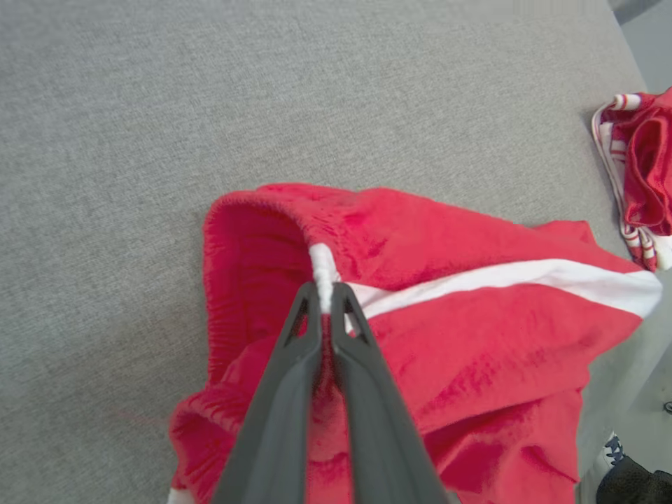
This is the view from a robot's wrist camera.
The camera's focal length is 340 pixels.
estimated 3D distance, point (479, 341) to point (555, 242) ... 83 mm
point-to-point distance point (50, 369)–point (16, 116) ... 105 mm
point (485, 350) ↔ point (561, 227) distance ... 143 mm
point (483, 36) distance from lens ... 280 mm
camera range to point (16, 116) ... 139 mm
